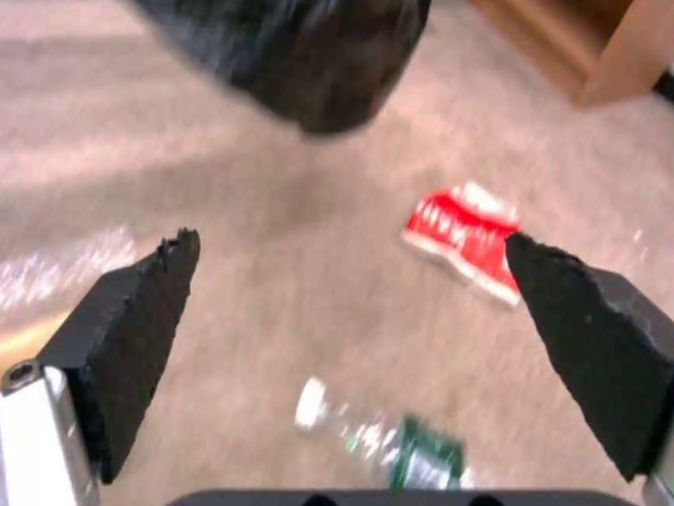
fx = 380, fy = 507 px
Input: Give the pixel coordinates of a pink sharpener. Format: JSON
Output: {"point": null}
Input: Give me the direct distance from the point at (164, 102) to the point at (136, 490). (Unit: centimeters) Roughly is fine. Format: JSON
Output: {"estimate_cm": 43}
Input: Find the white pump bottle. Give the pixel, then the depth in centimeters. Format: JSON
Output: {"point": null, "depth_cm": null}
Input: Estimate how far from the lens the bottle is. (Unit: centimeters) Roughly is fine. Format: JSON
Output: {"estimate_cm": 35}
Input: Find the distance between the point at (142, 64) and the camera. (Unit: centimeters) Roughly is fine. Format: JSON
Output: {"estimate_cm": 61}
